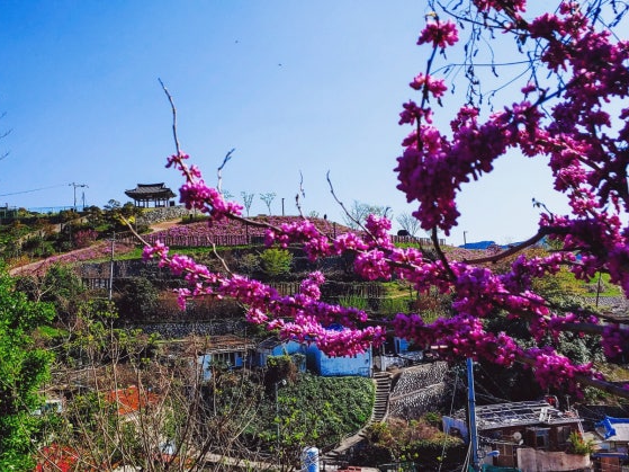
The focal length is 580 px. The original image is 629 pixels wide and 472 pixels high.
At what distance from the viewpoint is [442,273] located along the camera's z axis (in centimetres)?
226

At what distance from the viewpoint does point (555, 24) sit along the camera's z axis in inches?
97.8

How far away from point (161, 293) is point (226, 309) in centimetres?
373

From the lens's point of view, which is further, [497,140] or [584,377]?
[584,377]

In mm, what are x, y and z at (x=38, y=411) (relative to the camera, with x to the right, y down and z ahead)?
(-4830, 3077, 9873)

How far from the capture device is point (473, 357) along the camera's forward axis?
7.88ft

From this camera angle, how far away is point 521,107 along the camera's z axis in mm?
1842

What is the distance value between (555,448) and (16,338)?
15298 millimetres

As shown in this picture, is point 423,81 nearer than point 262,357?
Yes

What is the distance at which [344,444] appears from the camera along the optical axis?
18.0m

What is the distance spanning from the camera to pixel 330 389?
20.9m

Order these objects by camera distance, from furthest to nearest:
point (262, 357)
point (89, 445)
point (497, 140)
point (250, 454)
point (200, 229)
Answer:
point (200, 229)
point (262, 357)
point (250, 454)
point (89, 445)
point (497, 140)

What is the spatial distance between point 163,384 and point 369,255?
415 centimetres

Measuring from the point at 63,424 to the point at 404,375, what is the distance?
1751 cm

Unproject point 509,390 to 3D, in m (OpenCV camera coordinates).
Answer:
(7.28, 5.79, 22.15)

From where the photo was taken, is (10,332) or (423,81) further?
(10,332)

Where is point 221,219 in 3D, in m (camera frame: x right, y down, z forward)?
(-0.35, -0.06, 2.16)

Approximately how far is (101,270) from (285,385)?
53.6 feet

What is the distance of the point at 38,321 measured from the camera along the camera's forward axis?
822cm

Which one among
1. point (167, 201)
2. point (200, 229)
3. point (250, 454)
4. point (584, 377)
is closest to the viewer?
point (584, 377)

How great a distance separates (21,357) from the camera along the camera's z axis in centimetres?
721

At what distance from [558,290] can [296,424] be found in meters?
17.5

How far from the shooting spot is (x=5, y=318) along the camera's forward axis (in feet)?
25.4
